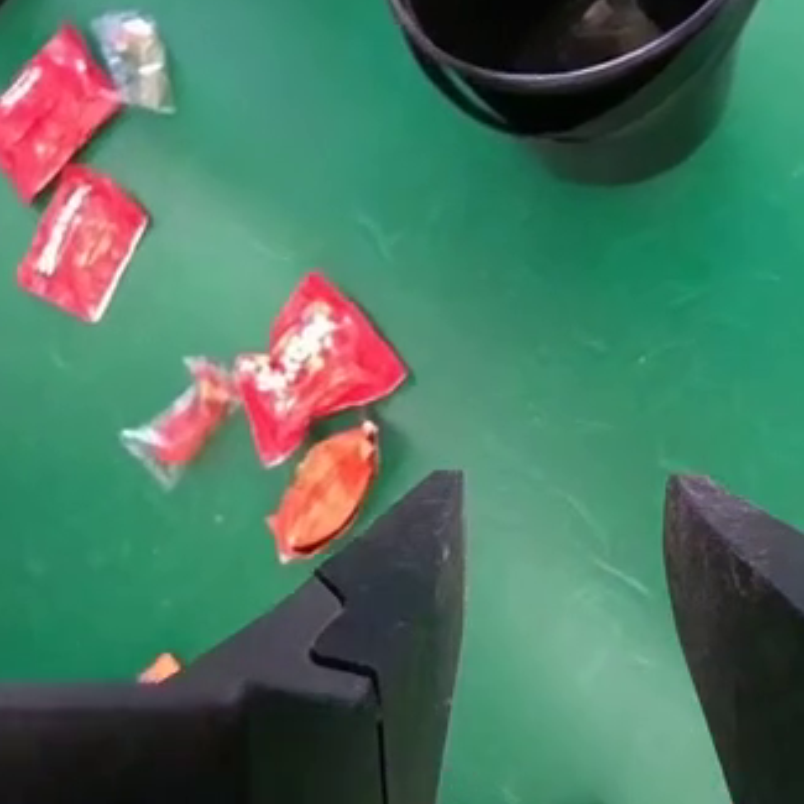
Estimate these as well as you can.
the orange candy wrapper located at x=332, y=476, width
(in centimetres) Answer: around 3.4 centimetres
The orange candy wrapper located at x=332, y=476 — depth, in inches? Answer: around 14.7 inches
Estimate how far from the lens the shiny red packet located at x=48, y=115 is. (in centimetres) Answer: around 49.2 centimetres
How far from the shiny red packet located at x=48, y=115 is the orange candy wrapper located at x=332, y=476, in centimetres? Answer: around 31.2 centimetres
